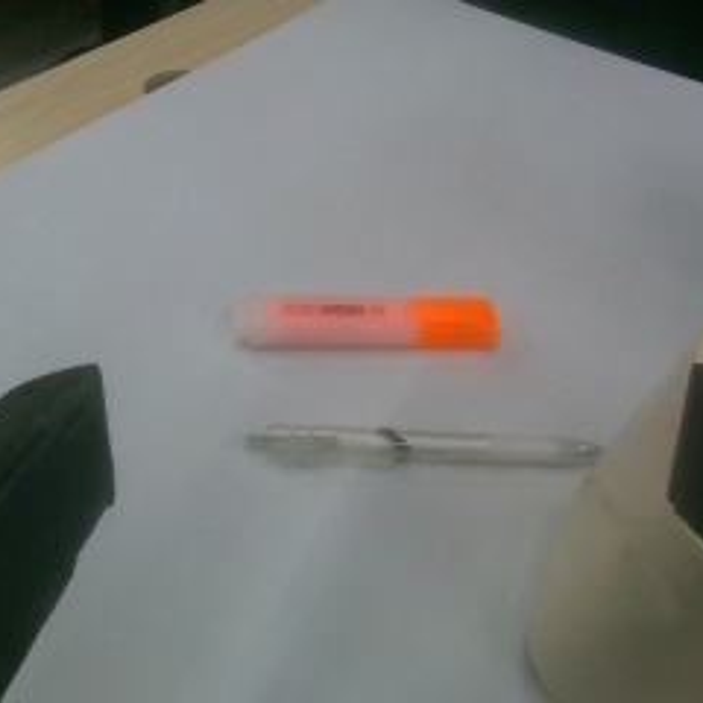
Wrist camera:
For a 1 cm opening, is the highlighter at column 370, row 326 narrow enough?
=> no
How much distance lies between the pen at column 423, row 446 and the highlighter at column 370, row 326, point to point? Round it.
=> 6 cm
What's the end-to-end length of the highlighter at column 370, row 326? Round it.
=> 12 cm
For my depth test, please say which of the cup at column 645, row 587 and the pen at column 423, row 446 is the farther object.
=> the pen
